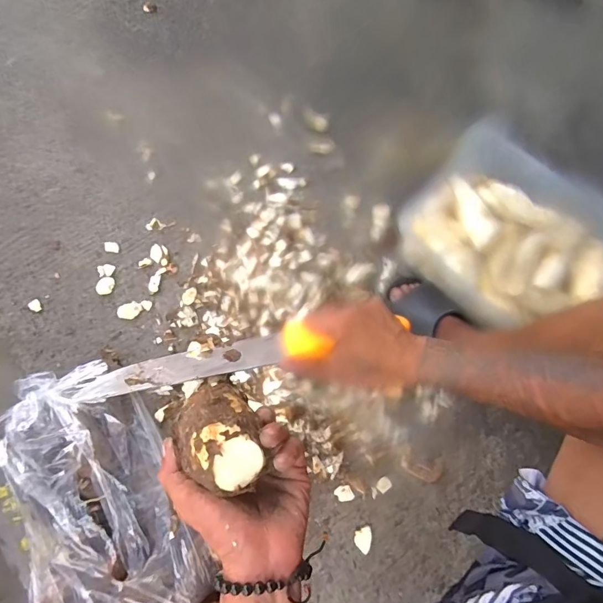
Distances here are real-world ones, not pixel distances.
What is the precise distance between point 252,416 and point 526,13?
1233 mm

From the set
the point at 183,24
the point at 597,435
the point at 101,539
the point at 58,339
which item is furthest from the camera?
the point at 183,24

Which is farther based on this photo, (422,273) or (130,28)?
(130,28)

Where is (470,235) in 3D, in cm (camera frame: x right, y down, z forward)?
(30.0, -11.7, 75.3)

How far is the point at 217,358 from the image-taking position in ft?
1.290

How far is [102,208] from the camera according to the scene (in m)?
0.876

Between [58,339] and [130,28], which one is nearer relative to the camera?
[58,339]

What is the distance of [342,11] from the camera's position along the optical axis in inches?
40.13

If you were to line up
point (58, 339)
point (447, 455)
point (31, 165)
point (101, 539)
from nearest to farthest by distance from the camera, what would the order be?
point (101, 539), point (447, 455), point (58, 339), point (31, 165)

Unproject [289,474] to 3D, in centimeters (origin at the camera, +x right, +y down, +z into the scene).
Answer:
(-1.0, 14.0, 34.3)

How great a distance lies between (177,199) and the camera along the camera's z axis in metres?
0.896

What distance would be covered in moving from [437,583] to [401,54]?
1103 millimetres

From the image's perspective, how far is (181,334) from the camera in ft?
2.638

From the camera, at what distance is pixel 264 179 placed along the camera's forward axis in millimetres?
833

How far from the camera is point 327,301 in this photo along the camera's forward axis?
0.841 meters

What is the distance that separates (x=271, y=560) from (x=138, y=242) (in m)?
0.707

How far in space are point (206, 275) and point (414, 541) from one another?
0.598 m

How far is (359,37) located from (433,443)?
0.926m

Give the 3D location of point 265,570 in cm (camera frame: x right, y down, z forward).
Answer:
(-2.5, 18.3, 28.9)

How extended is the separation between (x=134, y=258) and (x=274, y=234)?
28.3cm

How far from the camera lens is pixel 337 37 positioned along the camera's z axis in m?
1.009

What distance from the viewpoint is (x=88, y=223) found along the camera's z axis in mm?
867

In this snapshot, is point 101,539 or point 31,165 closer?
point 101,539
